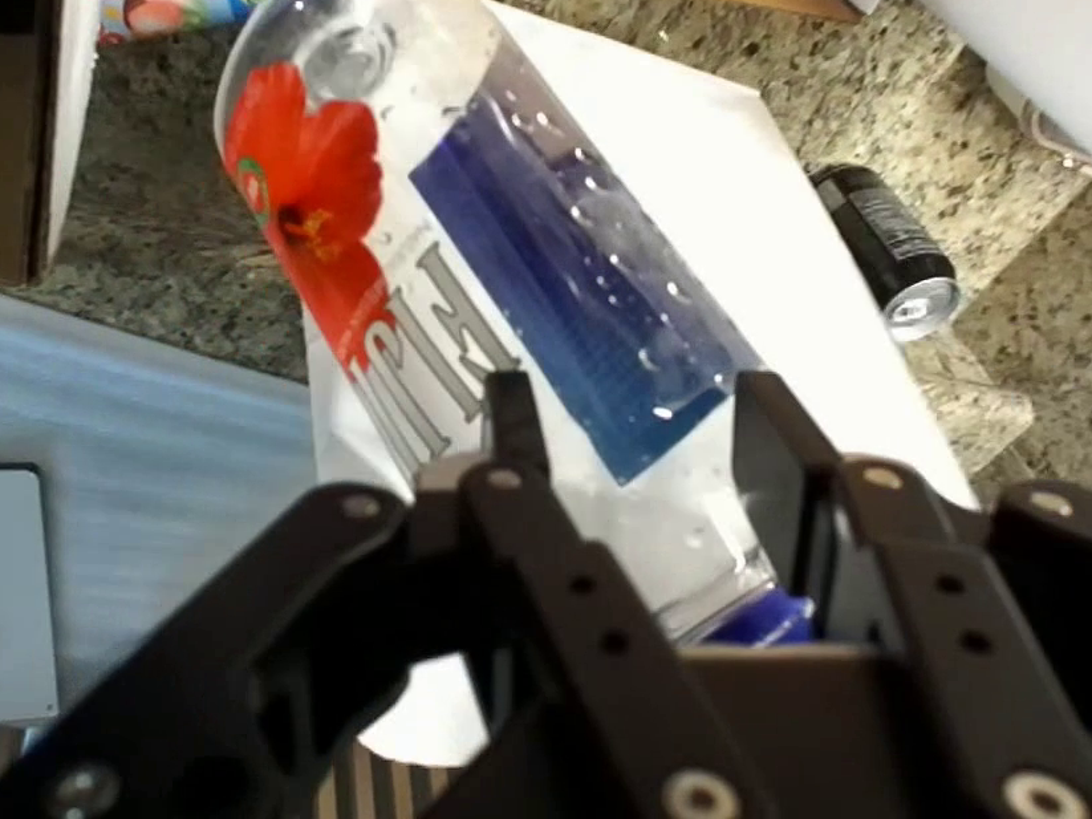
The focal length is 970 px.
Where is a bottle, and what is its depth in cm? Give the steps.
Location: (479, 259)
Endpoints: (363, 404), (631, 197)
Size in pixels = √((631 − 363)² + (404 − 197)²) = 339 px
Real size ≈ 6.7 cm
Depth = focal length × real size ÷ size in pixels = 970 × 6.7 ÷ 339 = 19.2 cm
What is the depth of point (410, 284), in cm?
18.3
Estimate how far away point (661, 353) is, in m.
0.17
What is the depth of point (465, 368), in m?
0.18
